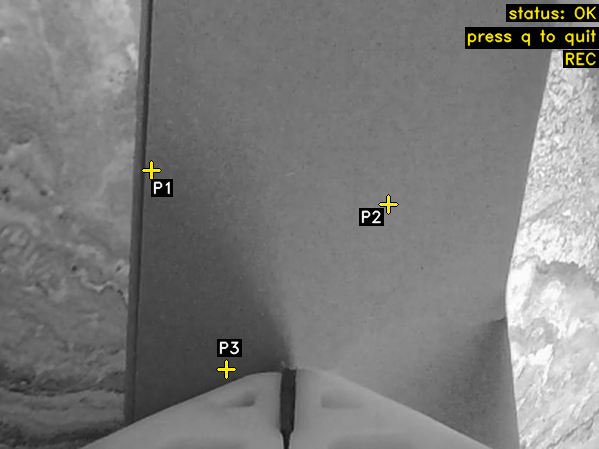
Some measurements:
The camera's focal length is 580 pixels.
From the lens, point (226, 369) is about 8.4 centimetres away.
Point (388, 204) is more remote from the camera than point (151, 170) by 3.3 centimetres.
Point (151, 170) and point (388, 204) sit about 4.6 centimetres from each other.
